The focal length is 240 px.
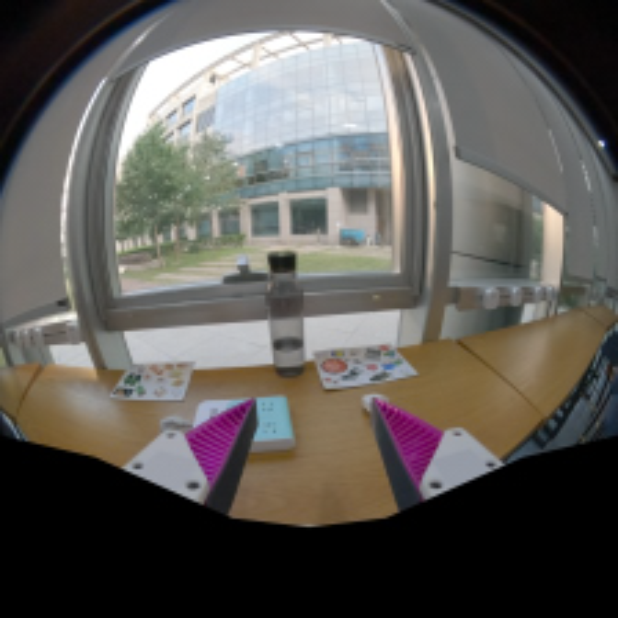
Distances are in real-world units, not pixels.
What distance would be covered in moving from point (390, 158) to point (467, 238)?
862 millimetres

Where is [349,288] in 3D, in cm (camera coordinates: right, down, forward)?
(9.9, -5.0, 60.0)

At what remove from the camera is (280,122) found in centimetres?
48.0

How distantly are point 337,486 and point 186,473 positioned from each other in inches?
10.56

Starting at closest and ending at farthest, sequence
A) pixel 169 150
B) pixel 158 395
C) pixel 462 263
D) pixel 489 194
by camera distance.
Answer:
pixel 158 395
pixel 169 150
pixel 489 194
pixel 462 263

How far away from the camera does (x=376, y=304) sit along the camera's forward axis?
612mm

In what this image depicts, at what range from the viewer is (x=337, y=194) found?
0.570 metres

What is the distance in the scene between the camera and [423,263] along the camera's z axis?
586 mm

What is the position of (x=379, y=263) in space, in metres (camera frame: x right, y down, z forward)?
(0.193, -0.124, 0.642)

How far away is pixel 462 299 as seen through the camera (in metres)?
0.650

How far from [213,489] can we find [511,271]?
1.595 meters

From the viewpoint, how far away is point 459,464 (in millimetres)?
65

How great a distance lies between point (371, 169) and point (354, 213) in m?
0.138

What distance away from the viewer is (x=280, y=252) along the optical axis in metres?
0.438

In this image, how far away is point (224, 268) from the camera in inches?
23.06

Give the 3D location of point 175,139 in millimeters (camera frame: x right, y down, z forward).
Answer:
(-358, -450, 440)

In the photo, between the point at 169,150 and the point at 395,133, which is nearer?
the point at 169,150

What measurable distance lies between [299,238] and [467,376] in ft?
1.734

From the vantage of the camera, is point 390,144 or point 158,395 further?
point 390,144

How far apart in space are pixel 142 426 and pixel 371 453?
404mm

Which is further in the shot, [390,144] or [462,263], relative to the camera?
[462,263]

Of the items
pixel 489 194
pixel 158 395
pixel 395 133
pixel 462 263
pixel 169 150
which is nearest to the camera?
pixel 158 395

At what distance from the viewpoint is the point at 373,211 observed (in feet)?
1.955
